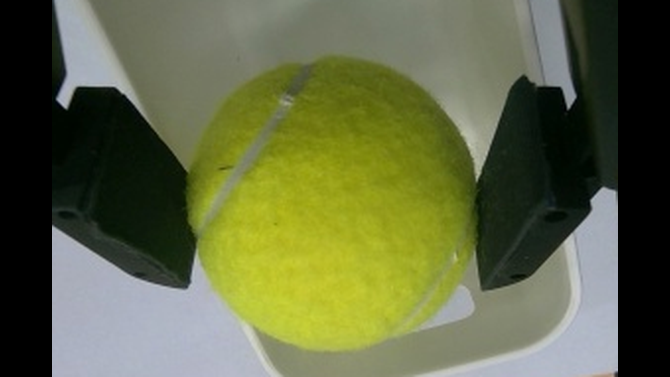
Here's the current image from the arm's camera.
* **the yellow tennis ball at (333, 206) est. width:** 2.6 inches
